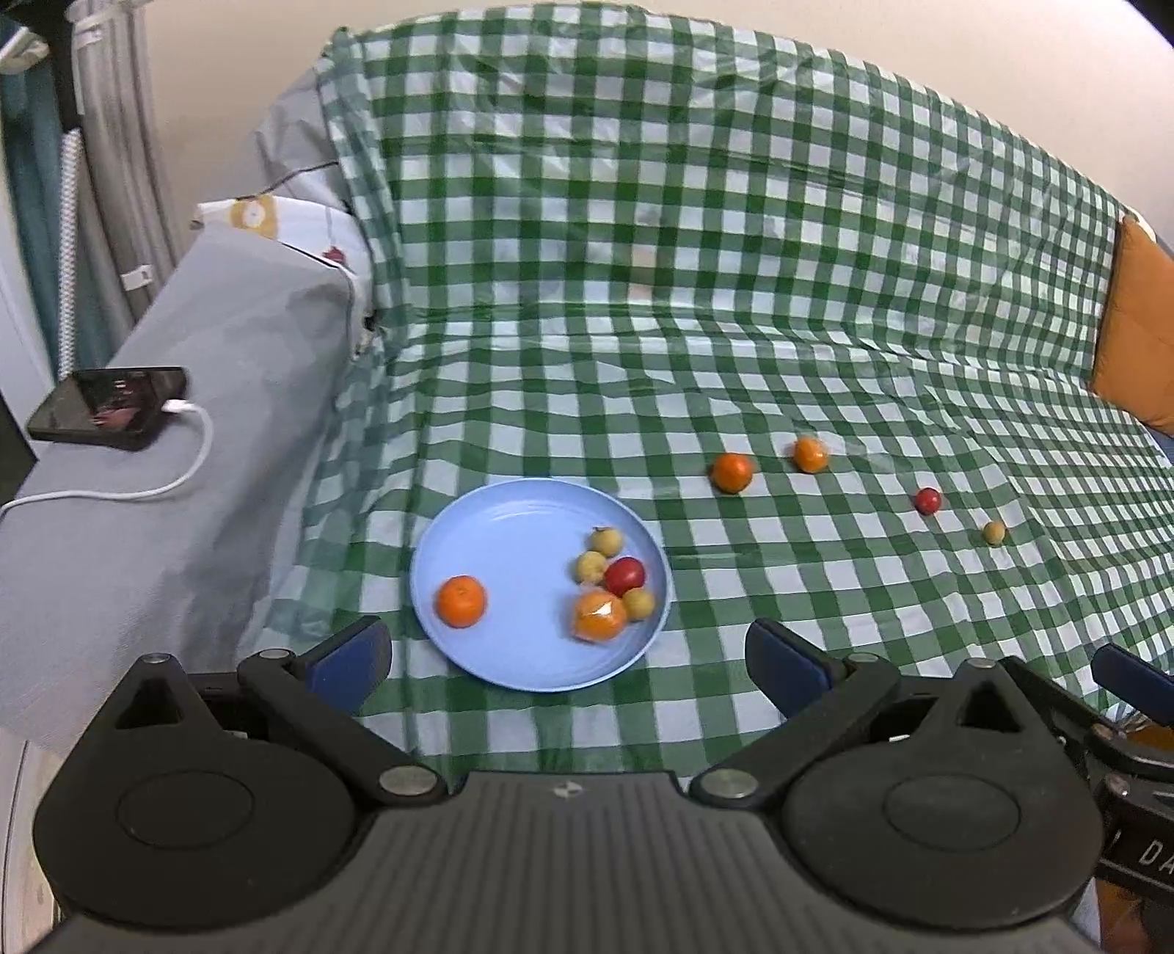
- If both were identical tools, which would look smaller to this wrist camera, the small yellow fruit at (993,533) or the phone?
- the small yellow fruit
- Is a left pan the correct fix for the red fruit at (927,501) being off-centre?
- no
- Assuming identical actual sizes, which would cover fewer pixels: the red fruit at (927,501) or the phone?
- the red fruit
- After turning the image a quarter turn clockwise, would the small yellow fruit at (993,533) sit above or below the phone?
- below
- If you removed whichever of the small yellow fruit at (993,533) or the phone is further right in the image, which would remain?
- the phone
